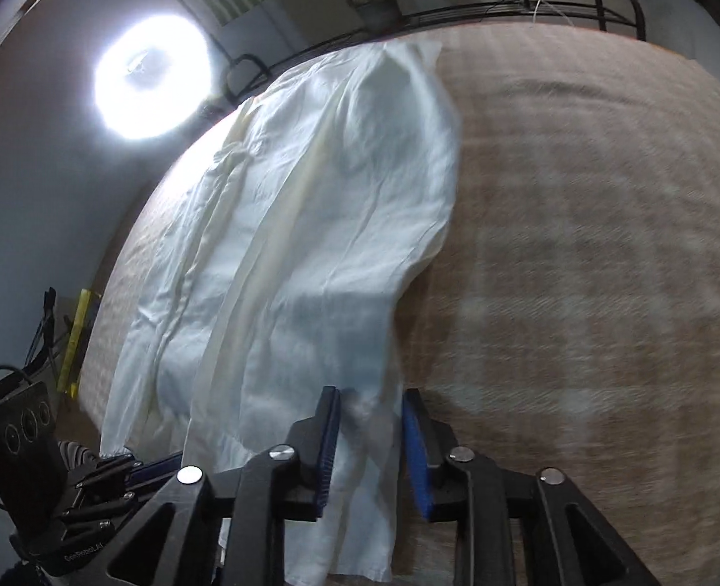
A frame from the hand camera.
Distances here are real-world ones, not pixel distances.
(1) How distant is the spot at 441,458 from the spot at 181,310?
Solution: around 22.4 cm
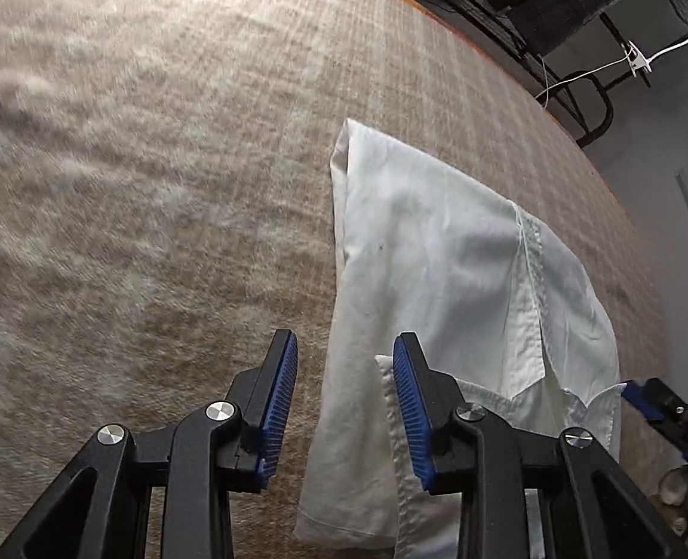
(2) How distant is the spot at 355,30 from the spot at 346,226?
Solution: around 19.0 cm
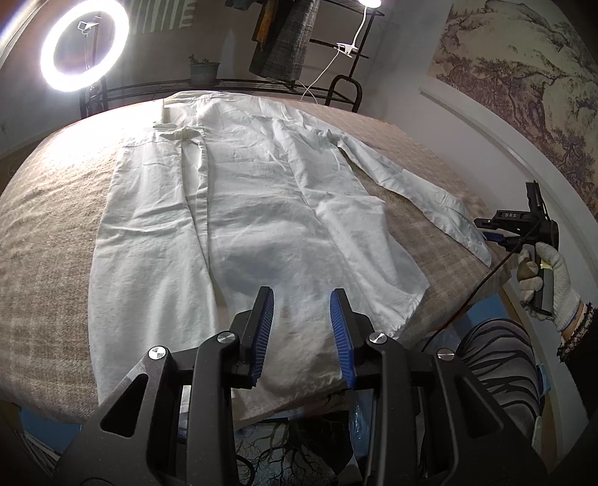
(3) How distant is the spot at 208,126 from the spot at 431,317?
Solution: around 41.0 cm
